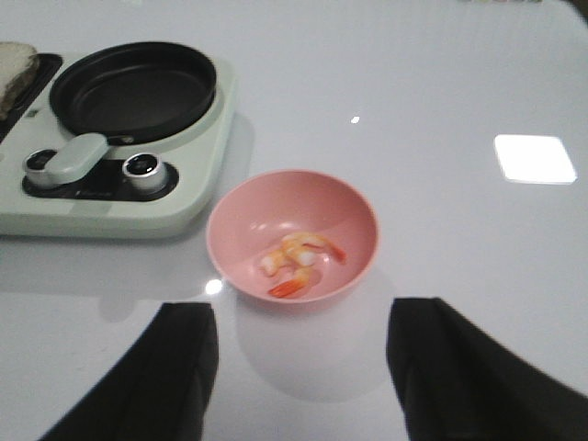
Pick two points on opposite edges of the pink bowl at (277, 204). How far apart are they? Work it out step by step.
Real size ≈ 12.9 cm
Edges: (207, 236), (378, 236)
Size in the image = 378 - 207 = 171 px
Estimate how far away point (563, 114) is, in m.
0.526
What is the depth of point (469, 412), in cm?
7.6
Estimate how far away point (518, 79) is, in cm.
57.6
